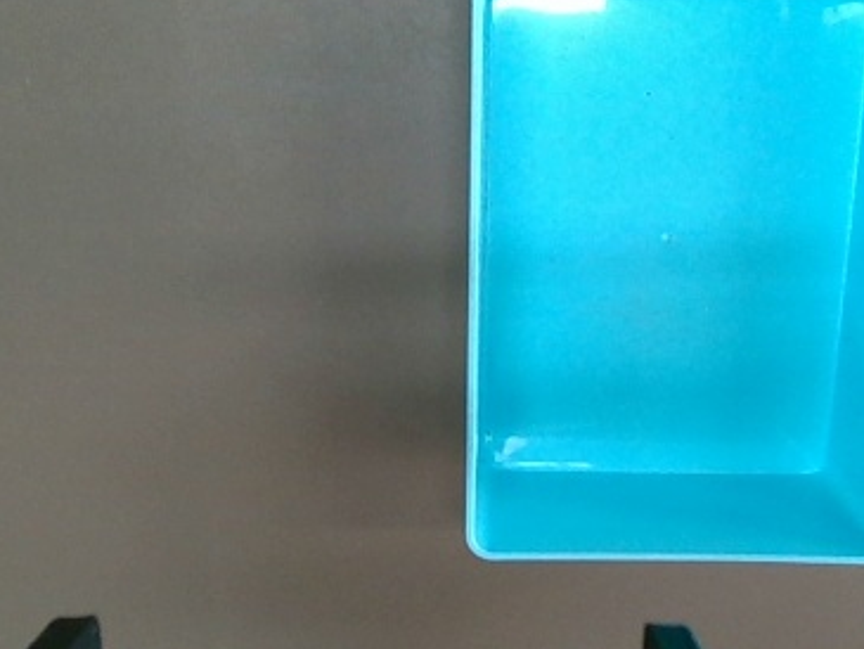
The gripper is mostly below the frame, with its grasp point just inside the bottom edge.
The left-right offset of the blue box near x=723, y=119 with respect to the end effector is eighteen centimetres to the right.
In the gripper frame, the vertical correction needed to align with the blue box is thirteen centimetres up.
